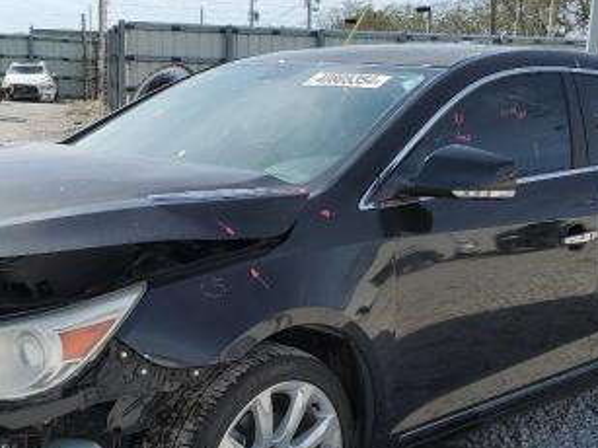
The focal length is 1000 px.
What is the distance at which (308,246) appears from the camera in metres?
2.96

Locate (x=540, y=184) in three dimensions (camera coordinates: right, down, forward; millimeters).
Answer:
(911, -148, 3804)

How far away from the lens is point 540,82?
158 inches

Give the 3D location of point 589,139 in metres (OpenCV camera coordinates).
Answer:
(1.19, -0.34, 4.14)

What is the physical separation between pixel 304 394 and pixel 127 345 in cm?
65

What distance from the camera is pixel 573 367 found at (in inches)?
160

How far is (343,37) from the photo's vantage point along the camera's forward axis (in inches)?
920

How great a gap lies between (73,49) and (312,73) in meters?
37.5

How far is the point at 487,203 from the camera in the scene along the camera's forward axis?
3.55 m

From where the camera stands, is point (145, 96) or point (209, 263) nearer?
point (209, 263)

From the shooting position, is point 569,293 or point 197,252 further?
point 569,293

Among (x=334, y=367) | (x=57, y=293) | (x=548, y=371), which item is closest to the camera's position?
(x=57, y=293)

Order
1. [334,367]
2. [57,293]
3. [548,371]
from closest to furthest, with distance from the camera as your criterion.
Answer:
1. [57,293]
2. [334,367]
3. [548,371]

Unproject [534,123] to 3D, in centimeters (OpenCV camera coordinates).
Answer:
(91, -39, 393)

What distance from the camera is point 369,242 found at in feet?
10.2

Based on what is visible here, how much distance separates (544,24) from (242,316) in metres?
53.1

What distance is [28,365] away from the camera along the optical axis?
2460mm

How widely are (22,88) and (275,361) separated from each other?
109 feet

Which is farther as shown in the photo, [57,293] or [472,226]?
[472,226]

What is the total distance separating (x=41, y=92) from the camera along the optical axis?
3456 cm

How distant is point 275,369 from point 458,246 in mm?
907

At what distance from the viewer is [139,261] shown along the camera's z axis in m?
2.71

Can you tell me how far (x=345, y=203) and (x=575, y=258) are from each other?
4.07 ft
